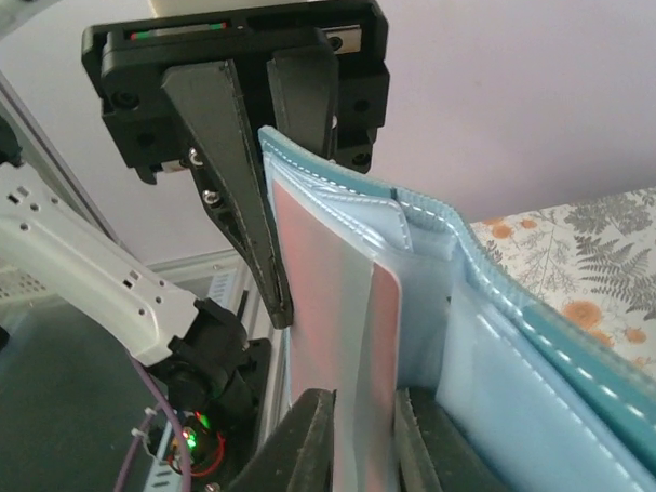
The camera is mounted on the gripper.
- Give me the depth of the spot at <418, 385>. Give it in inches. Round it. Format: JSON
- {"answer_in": 3}
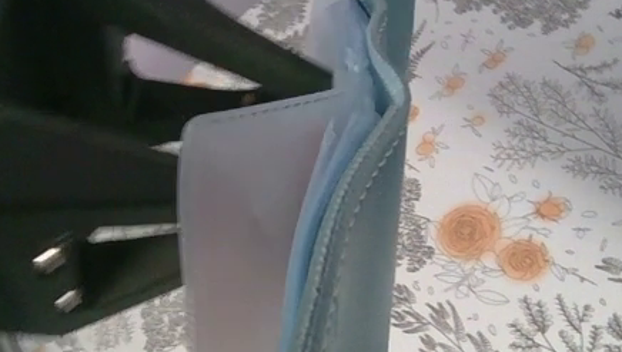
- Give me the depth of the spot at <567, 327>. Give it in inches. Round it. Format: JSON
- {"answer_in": 14}
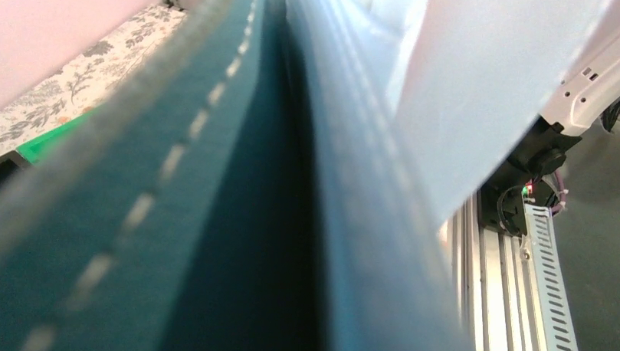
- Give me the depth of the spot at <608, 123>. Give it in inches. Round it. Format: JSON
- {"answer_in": 27}
